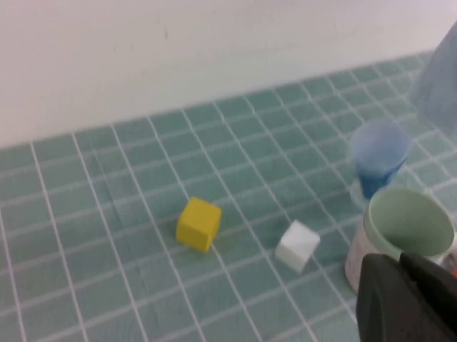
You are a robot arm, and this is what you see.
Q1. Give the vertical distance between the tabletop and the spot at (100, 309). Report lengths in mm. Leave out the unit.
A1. 0

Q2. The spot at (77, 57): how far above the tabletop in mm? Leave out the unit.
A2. 105

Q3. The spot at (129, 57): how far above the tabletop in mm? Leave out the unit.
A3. 94

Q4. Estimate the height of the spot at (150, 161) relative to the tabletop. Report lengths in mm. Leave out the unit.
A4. 0

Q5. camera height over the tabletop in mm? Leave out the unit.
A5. 402

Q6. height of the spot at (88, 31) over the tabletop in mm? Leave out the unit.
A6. 135

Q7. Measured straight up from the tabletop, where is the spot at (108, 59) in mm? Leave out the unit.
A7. 96

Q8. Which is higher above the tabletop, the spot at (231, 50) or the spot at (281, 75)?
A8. spot at (231, 50)

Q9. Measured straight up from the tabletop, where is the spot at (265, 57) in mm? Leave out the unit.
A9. 56

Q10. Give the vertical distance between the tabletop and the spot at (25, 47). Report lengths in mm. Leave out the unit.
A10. 127

